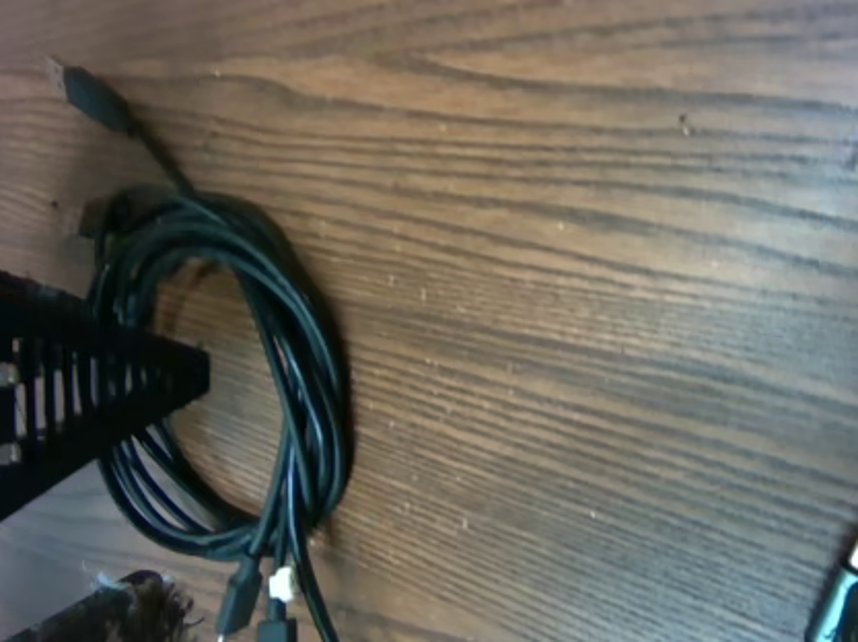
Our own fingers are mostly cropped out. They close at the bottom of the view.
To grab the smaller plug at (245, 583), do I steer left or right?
left

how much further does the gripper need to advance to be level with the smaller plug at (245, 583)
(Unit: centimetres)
10.8 cm

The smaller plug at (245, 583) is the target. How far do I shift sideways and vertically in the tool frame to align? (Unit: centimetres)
9.6 cm to the left, then 9.5 cm down

